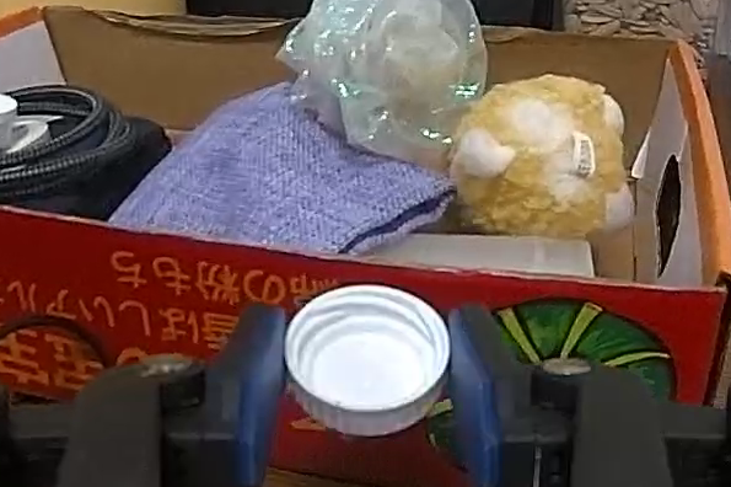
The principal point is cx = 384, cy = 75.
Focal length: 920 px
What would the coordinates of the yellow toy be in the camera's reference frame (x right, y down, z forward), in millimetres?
(50, 12, 262)
